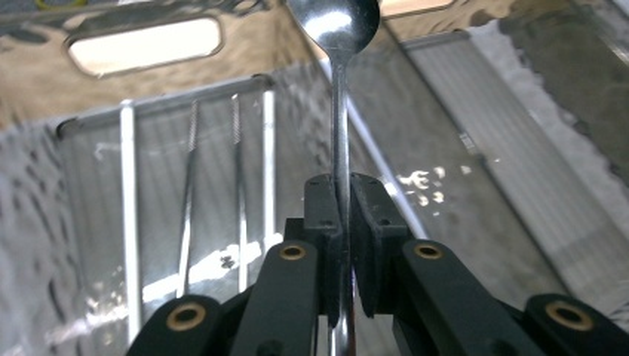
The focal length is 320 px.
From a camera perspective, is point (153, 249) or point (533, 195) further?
point (533, 195)

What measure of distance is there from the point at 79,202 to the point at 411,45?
28.5cm

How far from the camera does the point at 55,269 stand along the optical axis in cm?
15.2

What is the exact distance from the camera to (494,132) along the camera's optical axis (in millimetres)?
262

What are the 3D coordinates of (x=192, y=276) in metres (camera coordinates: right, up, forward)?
(-0.068, -0.056, 0.181)

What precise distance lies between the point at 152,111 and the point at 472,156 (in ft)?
0.667

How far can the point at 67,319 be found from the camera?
0.148 metres

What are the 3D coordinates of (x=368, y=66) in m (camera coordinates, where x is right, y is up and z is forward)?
(0.037, 0.075, 0.216)

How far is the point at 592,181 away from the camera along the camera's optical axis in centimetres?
24.7

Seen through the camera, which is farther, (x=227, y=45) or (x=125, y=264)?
(x=227, y=45)

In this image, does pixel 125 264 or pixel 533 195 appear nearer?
pixel 125 264

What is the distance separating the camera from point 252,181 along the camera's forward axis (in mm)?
211

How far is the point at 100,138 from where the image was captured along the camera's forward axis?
207 mm

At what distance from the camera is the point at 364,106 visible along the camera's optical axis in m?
0.237

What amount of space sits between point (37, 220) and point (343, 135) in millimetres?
155

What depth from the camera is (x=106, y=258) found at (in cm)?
17.8

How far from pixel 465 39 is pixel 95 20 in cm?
29.9
